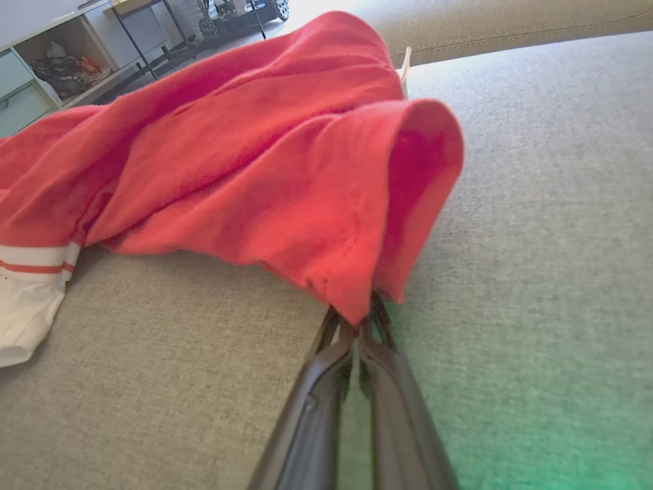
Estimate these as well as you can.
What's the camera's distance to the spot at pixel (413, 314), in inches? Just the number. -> 4.2
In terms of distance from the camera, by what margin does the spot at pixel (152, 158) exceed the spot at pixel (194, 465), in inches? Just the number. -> 1.6
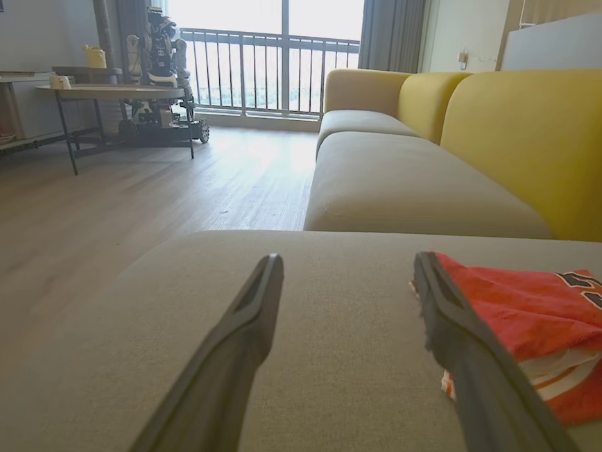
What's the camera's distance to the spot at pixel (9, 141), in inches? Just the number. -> 82.7
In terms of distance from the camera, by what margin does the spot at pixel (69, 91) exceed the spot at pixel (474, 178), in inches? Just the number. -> 40.8
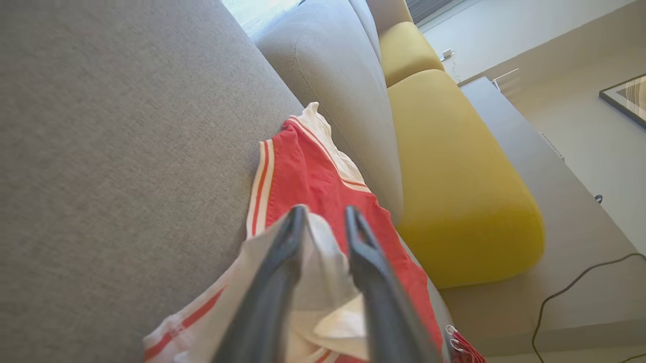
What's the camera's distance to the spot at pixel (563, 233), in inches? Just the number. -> 29.4
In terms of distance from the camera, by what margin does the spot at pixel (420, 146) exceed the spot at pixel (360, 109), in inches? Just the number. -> 12.2
